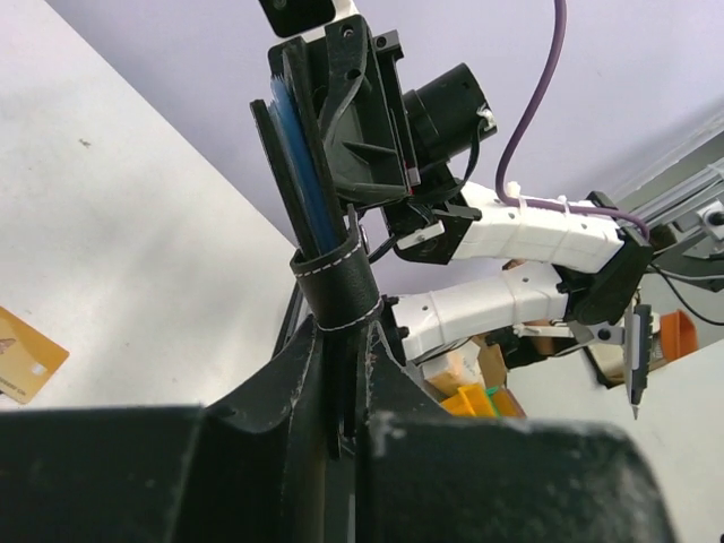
1. Length of the straight line joining the surface at [28, 212] and the surface at [688, 206] (centimeters)?
around 84.6 cm
2. Give me the difference in range between the surface at [583, 122] and the surface at [342, 17], the first being farther. (Unit: centimeters)
around 43.4 cm
3. Which is closer to the camera if you compare the surface at [311, 255] and the surface at [28, 212]?
the surface at [311, 255]
4. Roughly how far is the surface at [405, 140] from the surface at [583, 122] in the actual scene (centimeters)?
around 57.6 cm
5. how far is the surface at [311, 255] from the surface at [46, 52] in real life
(Unit: centimeters)
around 61.3 cm
6. What's the z-distance of the surface at [688, 206] from the camera (centimeters)?
around 67.1 cm
7. Could you figure out which of the surface at [46, 52] and the surface at [405, 140] is farther away?
the surface at [46, 52]
